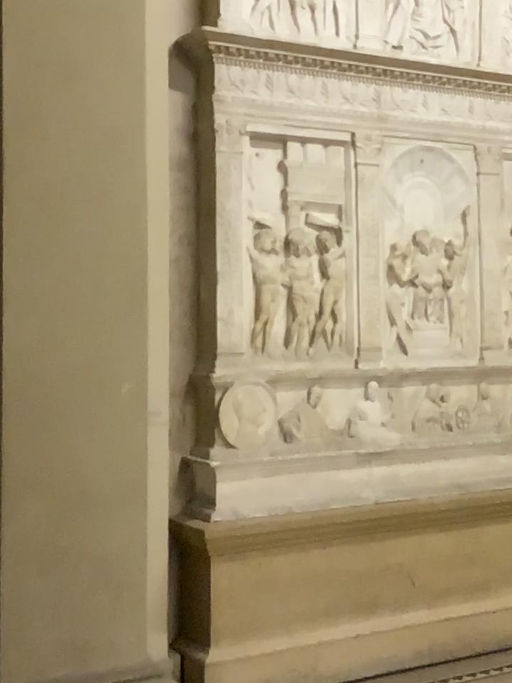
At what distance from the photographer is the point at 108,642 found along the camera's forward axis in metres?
4.63

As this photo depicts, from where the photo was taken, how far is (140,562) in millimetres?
4706

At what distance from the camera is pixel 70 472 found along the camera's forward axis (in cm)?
455

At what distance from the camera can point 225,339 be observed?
5.00 m

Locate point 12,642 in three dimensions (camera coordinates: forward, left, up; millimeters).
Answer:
(4450, 912, -1131)

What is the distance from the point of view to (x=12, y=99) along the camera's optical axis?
445 cm

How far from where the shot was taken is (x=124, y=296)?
15.3 feet

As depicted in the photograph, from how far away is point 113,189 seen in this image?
463cm

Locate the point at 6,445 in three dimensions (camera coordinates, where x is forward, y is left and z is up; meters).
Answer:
(4.46, 0.94, -0.39)

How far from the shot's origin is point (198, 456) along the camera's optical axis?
5001 mm

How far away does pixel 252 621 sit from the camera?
16.4 feet
